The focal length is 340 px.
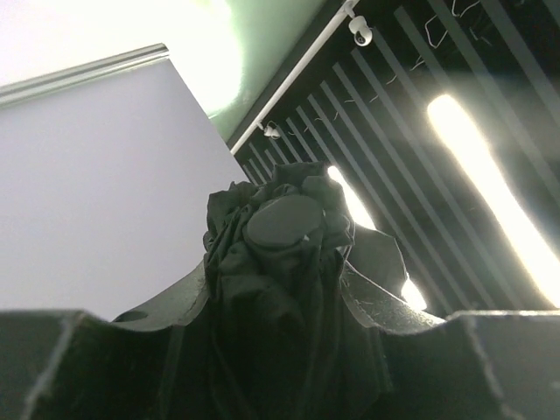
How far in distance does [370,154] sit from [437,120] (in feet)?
1.834

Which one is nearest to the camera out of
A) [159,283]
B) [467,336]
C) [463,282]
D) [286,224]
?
[467,336]

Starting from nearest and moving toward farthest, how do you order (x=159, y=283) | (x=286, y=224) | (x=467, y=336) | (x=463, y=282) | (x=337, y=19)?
1. (x=467, y=336)
2. (x=286, y=224)
3. (x=159, y=283)
4. (x=337, y=19)
5. (x=463, y=282)

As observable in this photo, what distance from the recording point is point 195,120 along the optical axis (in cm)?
99.3

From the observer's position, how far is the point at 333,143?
2.516 meters

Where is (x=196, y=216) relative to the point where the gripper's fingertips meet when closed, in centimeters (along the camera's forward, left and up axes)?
(75.9, 22.2, -0.2)

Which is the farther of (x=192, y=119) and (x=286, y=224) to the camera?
(x=192, y=119)

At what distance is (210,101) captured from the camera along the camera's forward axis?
200.4 cm

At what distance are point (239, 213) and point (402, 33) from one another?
187.5cm

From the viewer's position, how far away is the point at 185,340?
6.3 cm

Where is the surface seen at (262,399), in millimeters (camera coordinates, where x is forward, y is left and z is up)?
(91, 5, -51)

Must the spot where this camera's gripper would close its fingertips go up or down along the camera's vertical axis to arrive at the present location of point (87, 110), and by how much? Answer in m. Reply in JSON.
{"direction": "up", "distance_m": 0.262}

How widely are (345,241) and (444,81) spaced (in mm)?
1830

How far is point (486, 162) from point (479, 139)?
0.126 meters

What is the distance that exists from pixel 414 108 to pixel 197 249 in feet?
4.936

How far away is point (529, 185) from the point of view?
5.232 ft

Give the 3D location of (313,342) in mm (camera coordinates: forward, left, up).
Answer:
(91, -9, -36)

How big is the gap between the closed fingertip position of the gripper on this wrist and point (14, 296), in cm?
76.0

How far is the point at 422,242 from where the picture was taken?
7.784 feet

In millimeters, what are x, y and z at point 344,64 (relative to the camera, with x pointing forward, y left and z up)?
(2032, -378, 861)

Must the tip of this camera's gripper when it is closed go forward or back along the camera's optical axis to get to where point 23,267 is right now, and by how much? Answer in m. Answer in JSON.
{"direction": "forward", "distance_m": 0.544}

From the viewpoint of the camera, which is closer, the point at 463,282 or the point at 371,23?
the point at 371,23

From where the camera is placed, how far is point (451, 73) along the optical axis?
1600mm

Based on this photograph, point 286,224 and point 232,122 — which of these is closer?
point 286,224

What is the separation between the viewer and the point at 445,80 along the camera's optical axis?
163.5 centimetres

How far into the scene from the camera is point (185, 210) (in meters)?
0.897

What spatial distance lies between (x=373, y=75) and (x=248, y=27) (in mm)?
807
